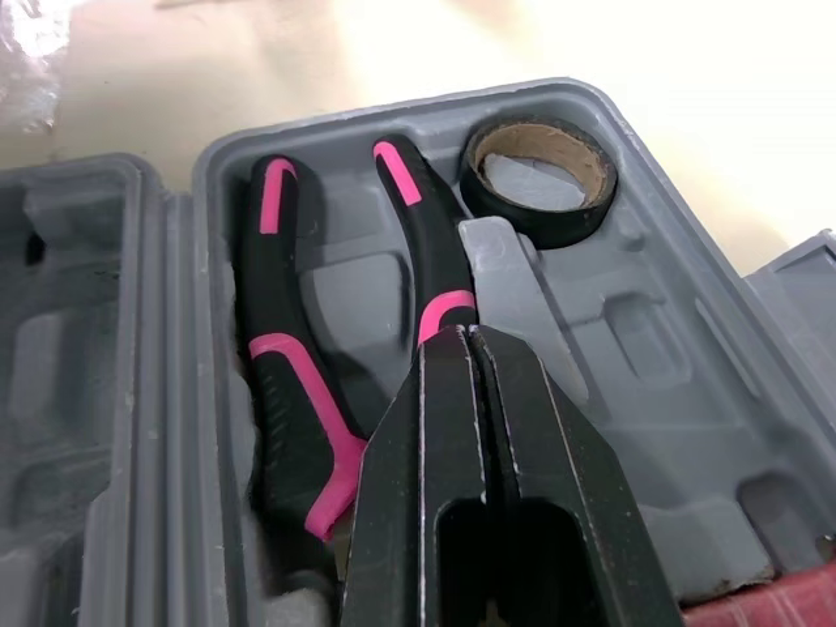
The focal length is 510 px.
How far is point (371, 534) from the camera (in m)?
0.055
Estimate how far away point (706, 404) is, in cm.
10.6
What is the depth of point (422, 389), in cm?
7.2
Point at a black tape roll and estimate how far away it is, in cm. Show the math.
Pixel: (542, 179)
Endpoints: (469, 141), (606, 212)
Apparent span = √((606 − 469)² + (212 − 141)²) = 154 px
True span ≈ 4.0 cm
Distance from the camera = focal length × true span / apparent span = 510 × 4.0 / 154 = 13.2 cm
